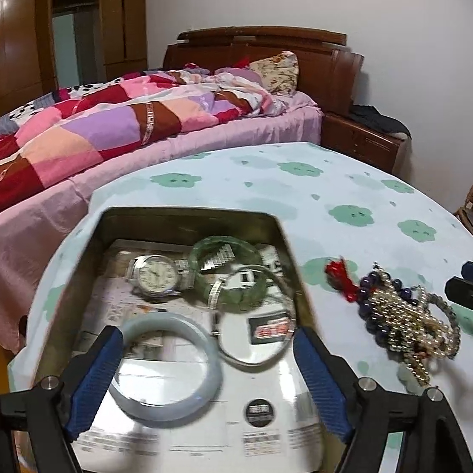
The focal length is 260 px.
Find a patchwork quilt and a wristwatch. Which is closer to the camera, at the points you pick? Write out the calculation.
Patchwork quilt: pixel (73, 130), depth ≈ 68.2 cm
Wristwatch: pixel (158, 276), depth ≈ 19.7 cm
Comparison: 19.7 < 68.2
Answer: wristwatch
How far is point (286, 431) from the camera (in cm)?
12.3
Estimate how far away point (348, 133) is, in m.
1.281
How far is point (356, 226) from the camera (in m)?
0.274
